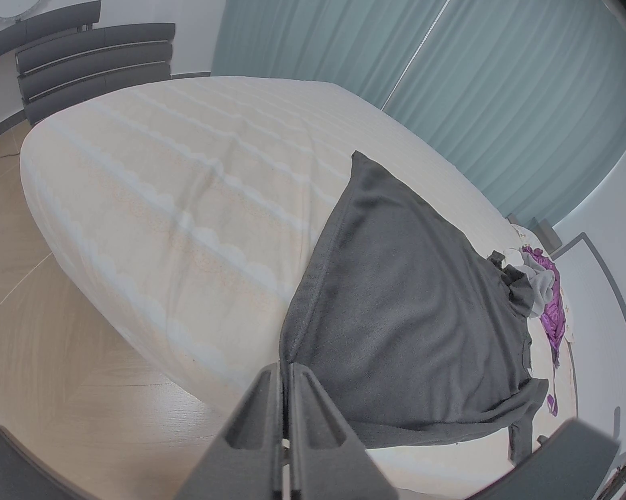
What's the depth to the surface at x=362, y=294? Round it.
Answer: Approximately 19 cm.
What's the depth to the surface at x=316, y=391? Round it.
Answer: Approximately 7 cm.
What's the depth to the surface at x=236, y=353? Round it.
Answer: Approximately 13 cm.
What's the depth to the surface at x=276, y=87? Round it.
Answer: Approximately 56 cm.
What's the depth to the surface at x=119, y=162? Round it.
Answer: Approximately 16 cm.
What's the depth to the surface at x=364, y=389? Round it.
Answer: Approximately 14 cm.
